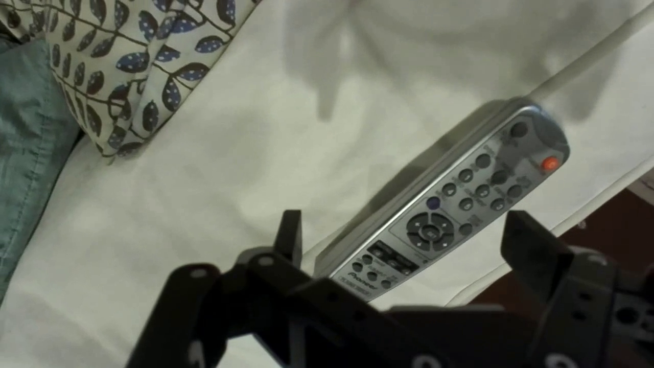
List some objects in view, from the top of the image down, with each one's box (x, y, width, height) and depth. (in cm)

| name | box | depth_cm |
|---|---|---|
| leaf patterned pillow | [0, 0, 258, 157] | 22.6 |
| silver remote control | [314, 98, 256, 203] | 17.9 |

